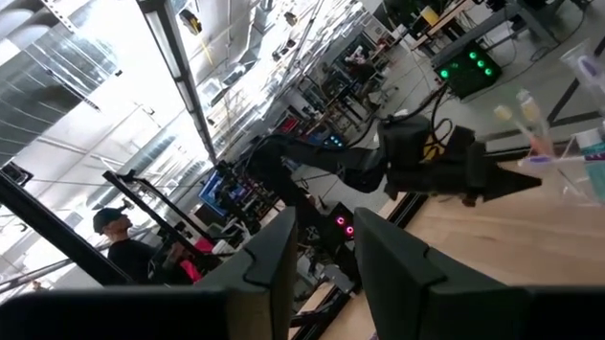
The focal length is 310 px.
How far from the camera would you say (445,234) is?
0.63 m

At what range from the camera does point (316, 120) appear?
542.7 centimetres

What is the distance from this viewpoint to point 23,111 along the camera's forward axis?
2184 millimetres

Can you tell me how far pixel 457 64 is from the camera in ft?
10.79

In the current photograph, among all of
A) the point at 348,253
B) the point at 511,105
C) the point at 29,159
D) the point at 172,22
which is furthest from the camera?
the point at 29,159

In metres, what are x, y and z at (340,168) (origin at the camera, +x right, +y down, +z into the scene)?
(0.068, -0.004, 0.568)

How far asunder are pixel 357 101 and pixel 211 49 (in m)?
2.49

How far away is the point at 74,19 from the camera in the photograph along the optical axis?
201.6 centimetres

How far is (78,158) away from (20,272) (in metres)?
1.49

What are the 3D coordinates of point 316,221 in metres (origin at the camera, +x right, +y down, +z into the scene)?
(0.031, 0.118, 0.715)

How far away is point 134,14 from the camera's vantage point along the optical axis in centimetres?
246.7

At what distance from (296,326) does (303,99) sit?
4936 millimetres

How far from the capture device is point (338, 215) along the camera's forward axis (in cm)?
75.3

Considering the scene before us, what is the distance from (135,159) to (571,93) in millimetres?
5211

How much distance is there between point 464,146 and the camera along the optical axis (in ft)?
1.61

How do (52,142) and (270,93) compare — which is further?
(270,93)

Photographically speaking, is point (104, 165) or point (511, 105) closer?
point (511, 105)

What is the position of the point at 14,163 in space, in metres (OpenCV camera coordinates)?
(-2.991, -0.069, 3.164)

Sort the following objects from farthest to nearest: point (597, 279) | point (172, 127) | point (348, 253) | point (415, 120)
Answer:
point (172, 127)
point (348, 253)
point (415, 120)
point (597, 279)

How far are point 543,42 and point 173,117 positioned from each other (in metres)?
4.75

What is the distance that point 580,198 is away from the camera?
0.44 m

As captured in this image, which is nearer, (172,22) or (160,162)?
(172,22)

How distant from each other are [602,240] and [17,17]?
238.6cm
